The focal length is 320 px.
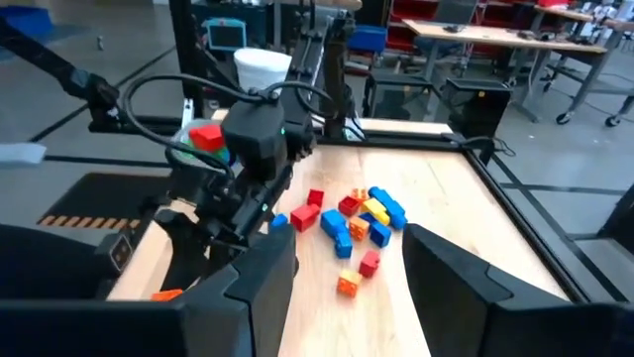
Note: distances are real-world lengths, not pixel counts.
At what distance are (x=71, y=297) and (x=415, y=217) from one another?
86.3cm

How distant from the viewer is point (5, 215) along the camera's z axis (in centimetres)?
173.1

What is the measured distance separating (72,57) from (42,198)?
263.1cm

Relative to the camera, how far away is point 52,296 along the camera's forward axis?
785 mm

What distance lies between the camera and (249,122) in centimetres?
32.8

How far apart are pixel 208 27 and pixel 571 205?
9.856 ft

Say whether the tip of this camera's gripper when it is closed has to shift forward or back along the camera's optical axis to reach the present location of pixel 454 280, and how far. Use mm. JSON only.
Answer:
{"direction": "back", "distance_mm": 38}

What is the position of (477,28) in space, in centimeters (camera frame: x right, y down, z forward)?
(165.7, -157.7, 331.2)

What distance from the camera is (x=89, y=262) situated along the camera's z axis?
32.20 inches

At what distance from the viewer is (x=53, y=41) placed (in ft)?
13.34

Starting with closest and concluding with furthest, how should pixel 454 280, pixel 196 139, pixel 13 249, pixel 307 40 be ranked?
pixel 454 280
pixel 307 40
pixel 196 139
pixel 13 249

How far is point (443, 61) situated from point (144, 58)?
358.0 centimetres

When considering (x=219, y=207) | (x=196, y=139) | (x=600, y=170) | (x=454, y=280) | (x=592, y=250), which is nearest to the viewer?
(x=454, y=280)

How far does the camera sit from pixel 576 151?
283.9 centimetres

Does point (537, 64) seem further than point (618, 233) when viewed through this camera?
Yes

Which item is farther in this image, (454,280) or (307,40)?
(307,40)

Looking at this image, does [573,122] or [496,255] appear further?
[573,122]

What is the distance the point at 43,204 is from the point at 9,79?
2555 mm

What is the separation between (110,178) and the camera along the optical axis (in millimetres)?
2021

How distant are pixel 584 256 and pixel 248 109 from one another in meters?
2.17

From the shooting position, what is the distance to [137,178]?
2.05m

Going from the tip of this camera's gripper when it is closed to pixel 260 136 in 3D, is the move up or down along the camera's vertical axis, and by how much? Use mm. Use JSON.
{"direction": "up", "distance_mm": 62}

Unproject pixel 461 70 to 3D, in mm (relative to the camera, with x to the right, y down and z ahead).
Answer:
(1681, -1286, 3768)

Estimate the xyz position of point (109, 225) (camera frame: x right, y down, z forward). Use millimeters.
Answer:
(-1106, 240, 1685)

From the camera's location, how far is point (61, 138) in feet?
8.06

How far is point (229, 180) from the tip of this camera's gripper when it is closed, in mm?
254

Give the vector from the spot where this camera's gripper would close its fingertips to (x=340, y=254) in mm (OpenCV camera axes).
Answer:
(27, 109, 442)
